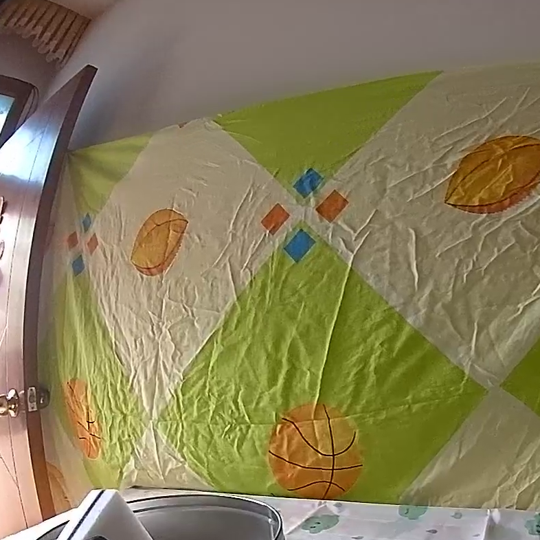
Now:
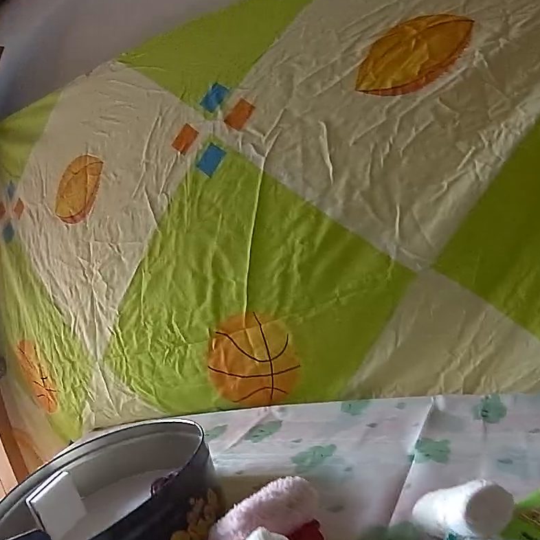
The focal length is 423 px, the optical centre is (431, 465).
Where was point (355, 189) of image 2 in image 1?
[437, 300]
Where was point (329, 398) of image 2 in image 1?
[386, 501]
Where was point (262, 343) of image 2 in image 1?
[328, 437]
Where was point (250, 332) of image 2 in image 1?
[317, 424]
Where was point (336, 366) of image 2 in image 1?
[398, 470]
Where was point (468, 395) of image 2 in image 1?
[521, 510]
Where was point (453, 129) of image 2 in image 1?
[531, 253]
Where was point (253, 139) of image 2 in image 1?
[344, 234]
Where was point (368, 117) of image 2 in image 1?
[455, 232]
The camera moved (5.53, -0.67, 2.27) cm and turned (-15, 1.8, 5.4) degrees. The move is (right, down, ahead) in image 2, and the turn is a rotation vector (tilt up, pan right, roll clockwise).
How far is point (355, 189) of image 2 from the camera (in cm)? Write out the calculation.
In image 1: (437, 300)
Lens distortion: too large to triangulate
Depth ~ 40.6 cm
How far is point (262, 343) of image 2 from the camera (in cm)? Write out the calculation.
In image 1: (328, 437)
Lens distortion: too large to triangulate
Depth ~ 51.4 cm
